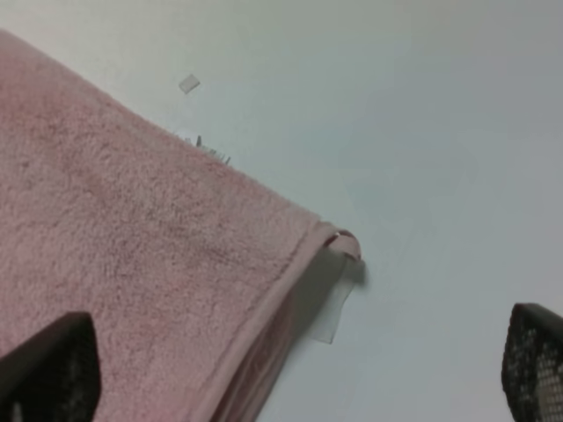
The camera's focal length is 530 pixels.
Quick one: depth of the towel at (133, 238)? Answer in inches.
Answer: 7.8 in
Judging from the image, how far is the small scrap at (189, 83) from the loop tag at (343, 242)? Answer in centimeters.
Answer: 10.2 cm
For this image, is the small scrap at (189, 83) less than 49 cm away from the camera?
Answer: Yes
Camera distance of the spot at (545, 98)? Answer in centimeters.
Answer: 27.1 cm
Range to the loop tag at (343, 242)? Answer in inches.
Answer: 8.3 in
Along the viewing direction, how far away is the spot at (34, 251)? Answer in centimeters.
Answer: 19.9 cm
